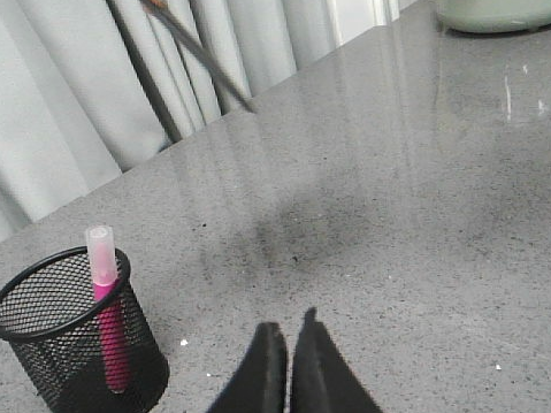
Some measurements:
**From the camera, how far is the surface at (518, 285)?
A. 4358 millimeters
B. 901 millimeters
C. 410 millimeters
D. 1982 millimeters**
C.

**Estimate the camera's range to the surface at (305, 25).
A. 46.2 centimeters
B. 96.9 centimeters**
B.

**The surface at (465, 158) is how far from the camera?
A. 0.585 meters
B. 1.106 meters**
A.

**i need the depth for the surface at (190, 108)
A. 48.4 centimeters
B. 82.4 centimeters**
B.

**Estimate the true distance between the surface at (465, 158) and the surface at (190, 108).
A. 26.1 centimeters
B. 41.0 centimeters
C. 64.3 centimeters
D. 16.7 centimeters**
B.

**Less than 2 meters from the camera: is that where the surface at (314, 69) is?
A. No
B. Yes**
B.

